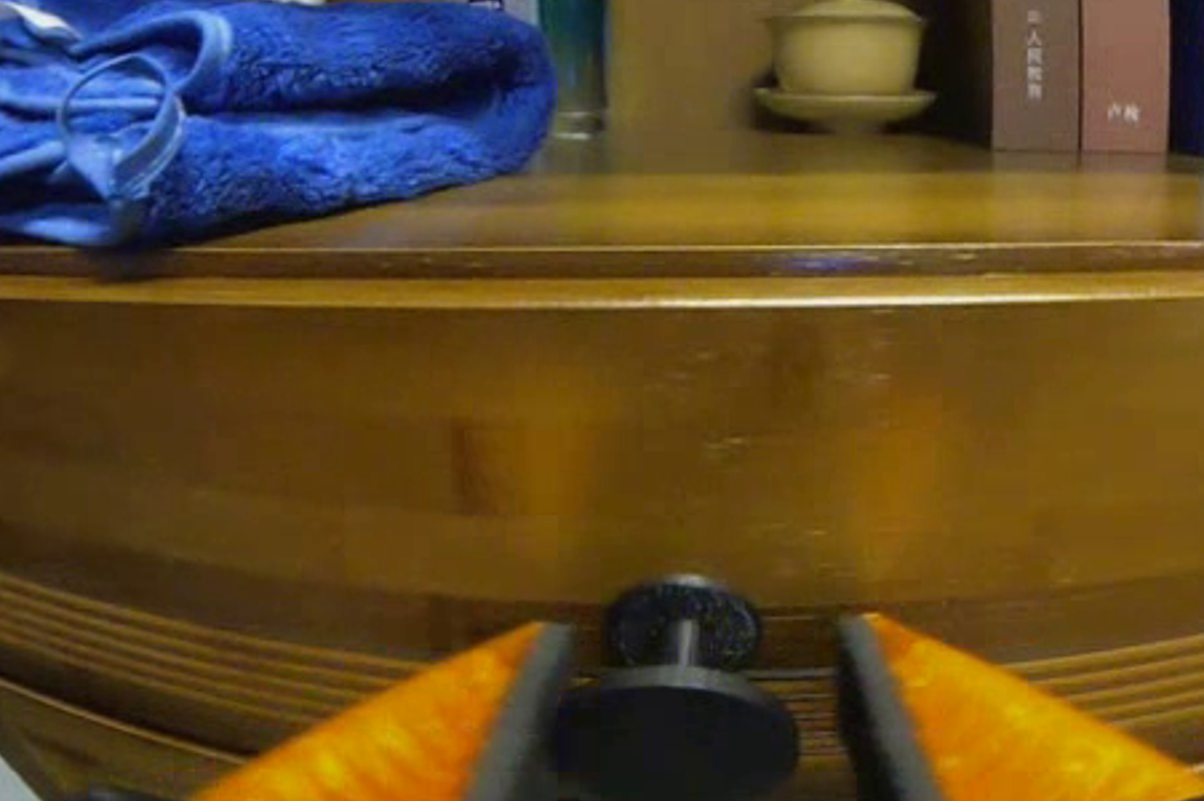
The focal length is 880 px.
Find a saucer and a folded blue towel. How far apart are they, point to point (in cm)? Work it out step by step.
Saucer: pixel (847, 110), depth ≈ 38.5 cm
Folded blue towel: pixel (206, 105), depth ≈ 16.8 cm
Offset in the image plane ≈ 17.9 cm
Depth offset = 38.5 − 16.8 = 21.7 cm
Distance = √(offset in the image plane² + depth offset²) = √(17.9² + 21.7²) = 28.1 cm
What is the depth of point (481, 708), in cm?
10.7
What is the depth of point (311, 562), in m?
0.144
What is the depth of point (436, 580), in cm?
14.3
